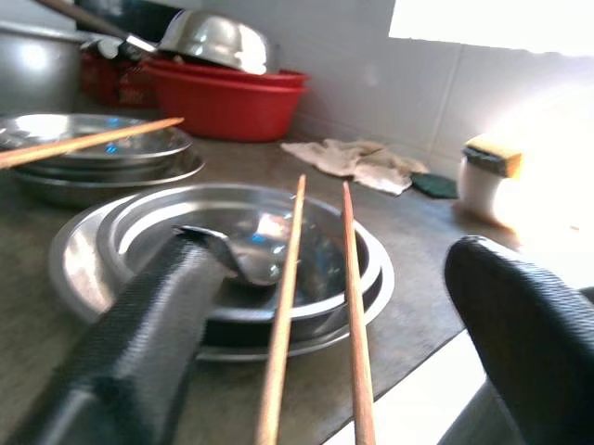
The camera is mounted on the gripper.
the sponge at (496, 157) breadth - 32 millimeters
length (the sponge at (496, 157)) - 64 millimeters
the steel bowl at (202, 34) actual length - 177 millimeters
